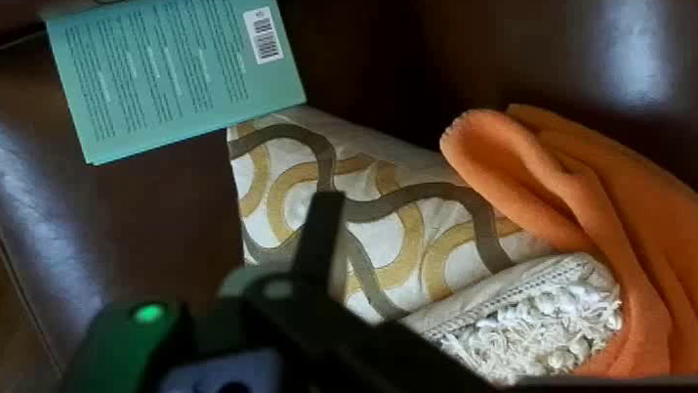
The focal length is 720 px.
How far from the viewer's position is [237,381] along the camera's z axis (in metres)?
0.118

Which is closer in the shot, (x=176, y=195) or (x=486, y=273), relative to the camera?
(x=486, y=273)

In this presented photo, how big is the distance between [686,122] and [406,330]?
550mm

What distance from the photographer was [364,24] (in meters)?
0.831

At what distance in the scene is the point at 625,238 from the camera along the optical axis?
1.678 feet

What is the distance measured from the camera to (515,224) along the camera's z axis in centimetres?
62.1

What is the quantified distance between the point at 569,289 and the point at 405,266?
8.20 inches

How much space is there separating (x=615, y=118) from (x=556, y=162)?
0.083 m

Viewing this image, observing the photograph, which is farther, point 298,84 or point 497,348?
point 298,84

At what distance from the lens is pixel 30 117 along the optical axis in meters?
0.799

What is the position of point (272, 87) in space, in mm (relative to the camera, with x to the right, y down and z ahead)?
(-82, -118, 776)

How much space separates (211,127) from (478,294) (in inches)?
14.33

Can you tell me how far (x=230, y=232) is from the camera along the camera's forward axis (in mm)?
835

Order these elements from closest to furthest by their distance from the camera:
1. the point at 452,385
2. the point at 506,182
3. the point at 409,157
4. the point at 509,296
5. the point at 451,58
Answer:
the point at 452,385 → the point at 509,296 → the point at 506,182 → the point at 409,157 → the point at 451,58

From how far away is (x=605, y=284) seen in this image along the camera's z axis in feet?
1.579

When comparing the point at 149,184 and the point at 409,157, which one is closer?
the point at 409,157

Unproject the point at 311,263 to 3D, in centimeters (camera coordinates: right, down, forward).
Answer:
(-0.6, 1.2, 12.8)

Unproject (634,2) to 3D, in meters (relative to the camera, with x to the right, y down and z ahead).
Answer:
(0.235, -0.159, 0.565)

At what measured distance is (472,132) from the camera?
0.655 meters

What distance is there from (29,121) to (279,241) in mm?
308

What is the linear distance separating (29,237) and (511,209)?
1.839ft

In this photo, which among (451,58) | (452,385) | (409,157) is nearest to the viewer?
(452,385)

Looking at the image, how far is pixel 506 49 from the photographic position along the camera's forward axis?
2.273ft
